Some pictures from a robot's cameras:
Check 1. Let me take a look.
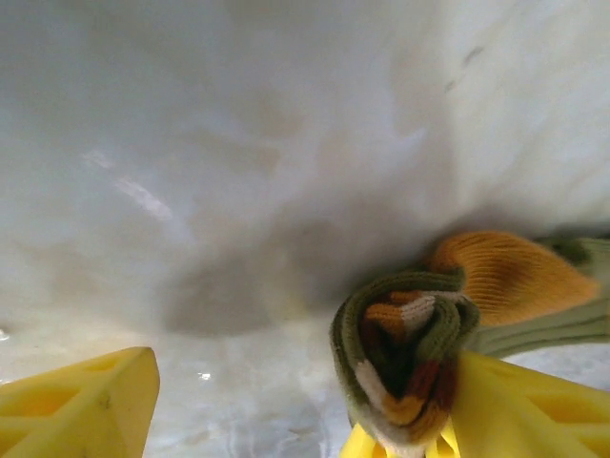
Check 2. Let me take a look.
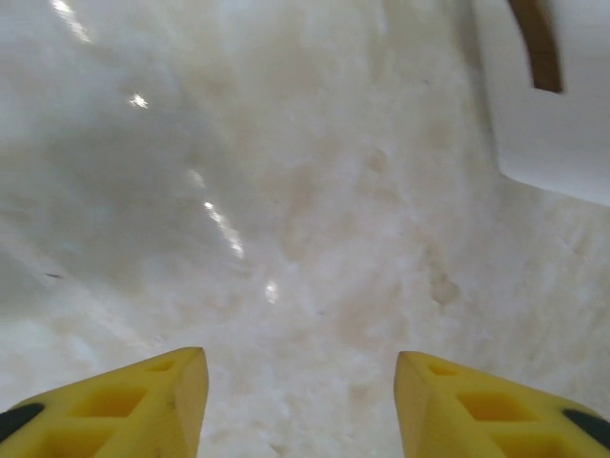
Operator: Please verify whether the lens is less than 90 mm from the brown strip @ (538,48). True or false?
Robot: false
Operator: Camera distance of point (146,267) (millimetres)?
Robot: The camera is 203 mm from point (146,267).
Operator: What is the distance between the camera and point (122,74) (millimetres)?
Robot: Maybe 167 mm.
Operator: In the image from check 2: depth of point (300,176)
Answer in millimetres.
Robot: Roughly 224 mm from the viewpoint.
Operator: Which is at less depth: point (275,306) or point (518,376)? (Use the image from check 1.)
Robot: Point (518,376) is nearer the lens.
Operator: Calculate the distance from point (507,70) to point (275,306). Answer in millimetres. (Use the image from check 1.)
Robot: It comes to 77 mm.
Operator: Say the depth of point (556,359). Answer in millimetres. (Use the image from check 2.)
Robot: 478 mm from the camera.
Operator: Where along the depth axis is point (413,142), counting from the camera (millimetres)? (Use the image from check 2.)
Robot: I'd say 252 mm.
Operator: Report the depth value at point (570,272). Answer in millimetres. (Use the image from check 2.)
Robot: Estimated at 413 mm.
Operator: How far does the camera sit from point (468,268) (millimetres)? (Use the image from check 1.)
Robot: Somewhere near 111 mm.
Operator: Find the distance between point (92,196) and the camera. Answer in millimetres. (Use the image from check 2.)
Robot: 179 mm.
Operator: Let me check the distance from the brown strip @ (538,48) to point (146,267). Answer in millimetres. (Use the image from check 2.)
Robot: Around 244 mm, point to point.
